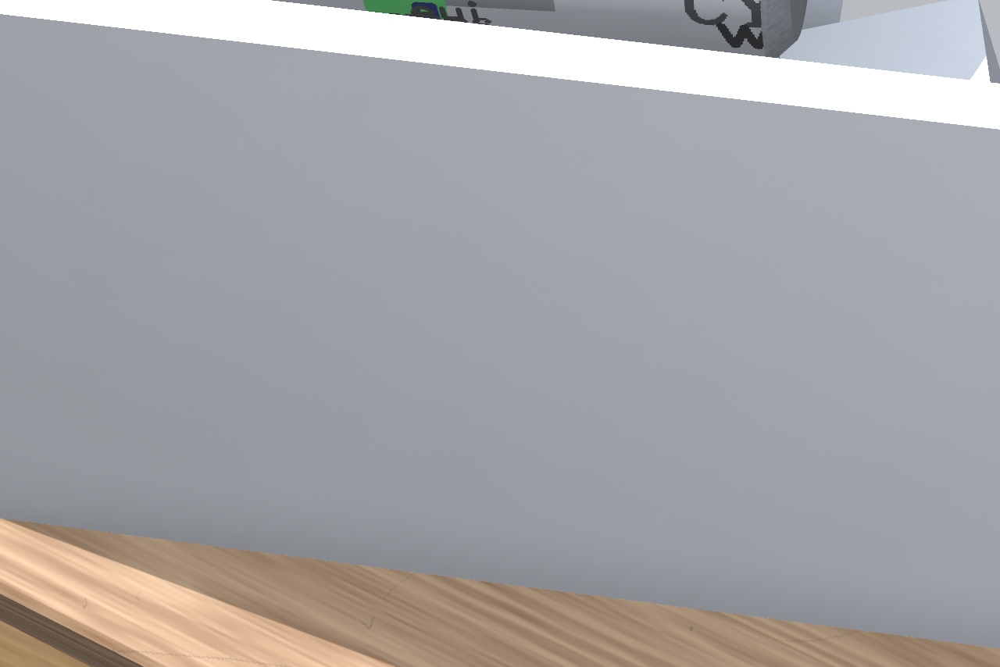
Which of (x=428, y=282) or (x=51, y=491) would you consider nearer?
(x=428, y=282)

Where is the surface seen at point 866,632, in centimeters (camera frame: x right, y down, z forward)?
(8.3, 6.7, 56.2)

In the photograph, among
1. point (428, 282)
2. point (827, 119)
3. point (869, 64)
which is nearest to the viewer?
point (827, 119)

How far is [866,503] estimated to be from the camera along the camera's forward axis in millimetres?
497

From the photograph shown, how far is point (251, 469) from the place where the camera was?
0.527 meters

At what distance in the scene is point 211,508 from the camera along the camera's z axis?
55.1 centimetres

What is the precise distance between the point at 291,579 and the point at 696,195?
0.677 ft

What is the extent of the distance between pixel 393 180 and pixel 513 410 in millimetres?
87

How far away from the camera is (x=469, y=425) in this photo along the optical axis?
1.607 ft

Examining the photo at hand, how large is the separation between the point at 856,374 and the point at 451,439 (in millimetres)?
91

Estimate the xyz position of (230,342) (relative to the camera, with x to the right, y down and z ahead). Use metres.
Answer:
(-0.051, 0.002, 0.471)

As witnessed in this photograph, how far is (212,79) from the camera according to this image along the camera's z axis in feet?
1.260

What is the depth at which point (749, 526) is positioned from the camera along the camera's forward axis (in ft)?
1.693

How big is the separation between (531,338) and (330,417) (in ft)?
0.204

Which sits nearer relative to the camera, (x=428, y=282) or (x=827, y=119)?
(x=827, y=119)

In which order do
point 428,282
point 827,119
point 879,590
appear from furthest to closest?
point 879,590 > point 428,282 > point 827,119

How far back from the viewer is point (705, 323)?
0.435 meters

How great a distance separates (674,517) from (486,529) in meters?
0.045

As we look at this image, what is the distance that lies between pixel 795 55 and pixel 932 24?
0.091 feet

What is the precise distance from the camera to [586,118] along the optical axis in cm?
37.9

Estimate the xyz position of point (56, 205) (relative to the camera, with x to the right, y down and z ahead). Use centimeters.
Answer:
(-7.7, -2.2, 43.0)

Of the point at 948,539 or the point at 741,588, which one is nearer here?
the point at 948,539

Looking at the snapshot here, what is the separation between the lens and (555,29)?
480mm
